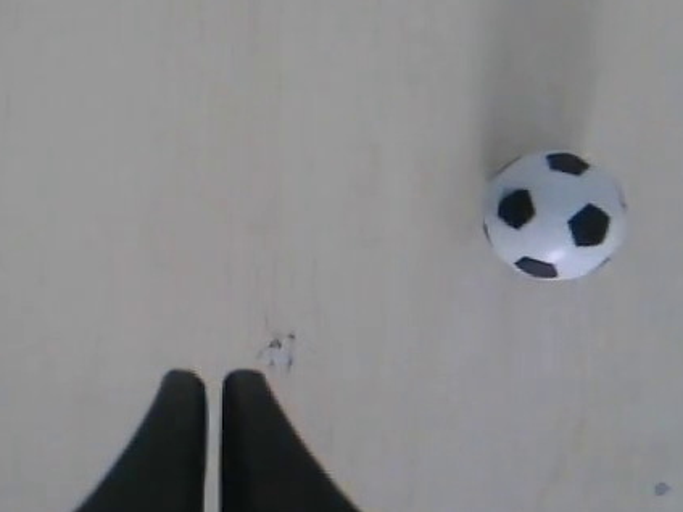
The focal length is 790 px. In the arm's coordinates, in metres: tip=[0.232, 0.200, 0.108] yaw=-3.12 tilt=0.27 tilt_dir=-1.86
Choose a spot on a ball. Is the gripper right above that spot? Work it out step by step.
Ball: pixel (553, 214)
Spot straight below the gripper: (184, 287)
Offset right in the image ≈ 0.090 m
Offset up in the image ≈ 0.026 m
Image right, in the arm's axes = (cos(yaw), sin(yaw)) = (cos(-3.12), sin(-3.12)) = (-1.000, -0.022)
Image up, in the arm's axes = (-sin(yaw), cos(yaw)) = (0.022, -1.000)
Move = offset right * image right + offset up * image up = 0.090 * (-1.000, -0.022) + 0.026 * (0.022, -1.000) = (-0.089, -0.028) m
Target = tip + move = (0.232, 0.200) + (-0.089, -0.028) = (0.143, 0.172) m
Length of the move = sqrt((-0.089)^2 + (-0.028)^2) = 0.093 m
Lined up (within 0.02 m)? 0.093 >= 0.02, so no
